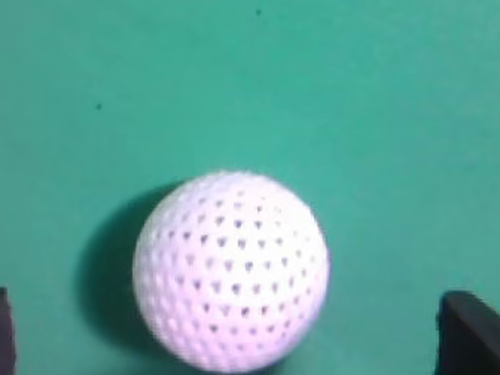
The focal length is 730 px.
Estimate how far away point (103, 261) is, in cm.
17.8
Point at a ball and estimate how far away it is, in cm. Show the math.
Pixel: (231, 270)
Edge pixels: (171, 353), (288, 190)
Span in pixels = √((288 − 171)² + (353 − 190)²) = 201 px
Actual span ≈ 3.9 cm
Depth = focal length × actual span ÷ span in pixels = 730 × 3.9 ÷ 201 = 14.2 cm
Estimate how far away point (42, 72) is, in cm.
16.7
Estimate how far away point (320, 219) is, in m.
0.17
